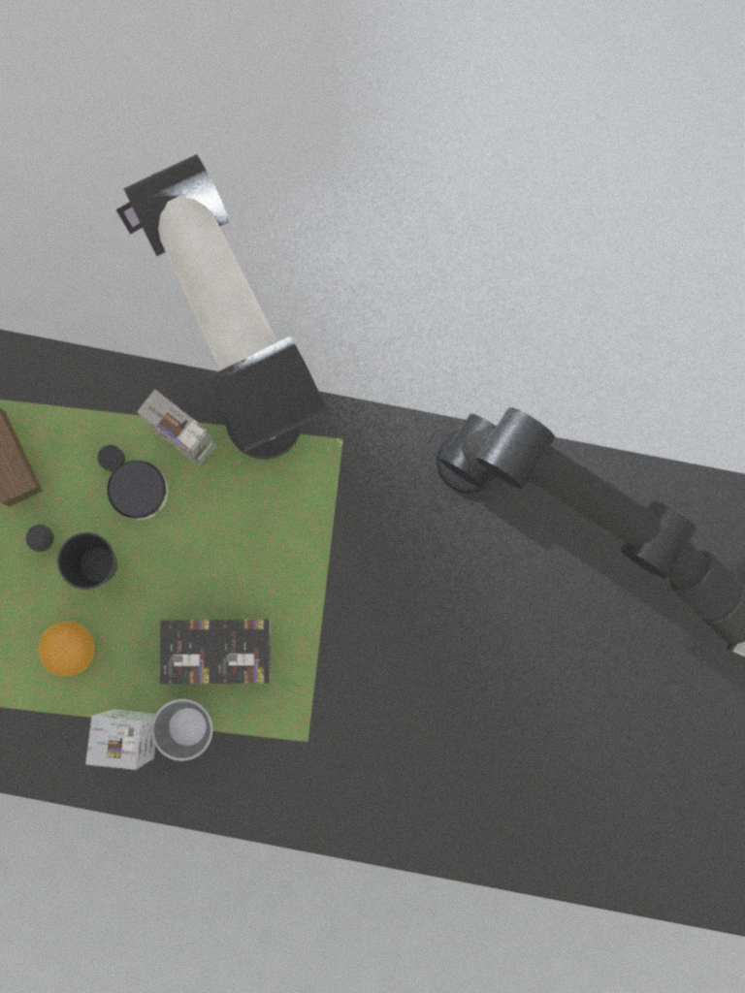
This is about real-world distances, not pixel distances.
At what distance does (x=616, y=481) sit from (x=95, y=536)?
2.486ft

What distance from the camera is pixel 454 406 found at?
3025mm

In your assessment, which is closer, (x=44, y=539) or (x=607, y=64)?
(x=44, y=539)

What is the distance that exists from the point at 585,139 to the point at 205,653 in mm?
1523

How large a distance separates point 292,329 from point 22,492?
1.014 meters

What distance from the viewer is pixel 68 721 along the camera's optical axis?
215.8cm

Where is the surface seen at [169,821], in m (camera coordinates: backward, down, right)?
(-2.148, 0.465, -0.291)

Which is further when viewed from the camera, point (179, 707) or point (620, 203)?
point (620, 203)

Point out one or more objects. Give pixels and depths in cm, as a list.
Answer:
- can (137, 490): 215.7 cm

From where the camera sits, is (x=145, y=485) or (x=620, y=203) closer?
(x=145, y=485)

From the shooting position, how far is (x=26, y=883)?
2915 mm

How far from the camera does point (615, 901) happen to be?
2.151 m

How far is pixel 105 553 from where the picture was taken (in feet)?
7.148

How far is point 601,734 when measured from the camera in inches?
85.57

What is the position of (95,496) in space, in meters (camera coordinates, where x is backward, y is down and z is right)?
(-2.190, -0.001, -0.404)

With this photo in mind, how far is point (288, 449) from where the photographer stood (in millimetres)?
2186

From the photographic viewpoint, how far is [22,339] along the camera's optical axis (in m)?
2.211

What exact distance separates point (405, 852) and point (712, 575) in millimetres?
594
